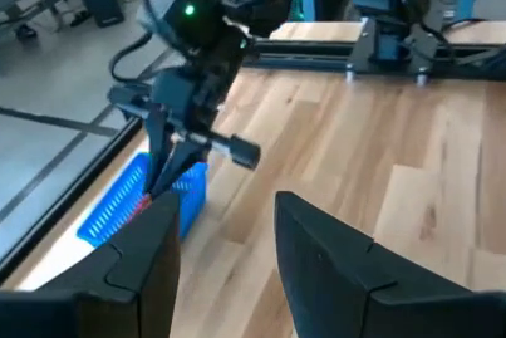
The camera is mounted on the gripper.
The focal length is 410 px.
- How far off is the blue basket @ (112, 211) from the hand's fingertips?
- My estimate: 17.5 inches.
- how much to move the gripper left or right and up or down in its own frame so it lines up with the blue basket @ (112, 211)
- You'd move 4.7 inches left and 8.3 inches down.
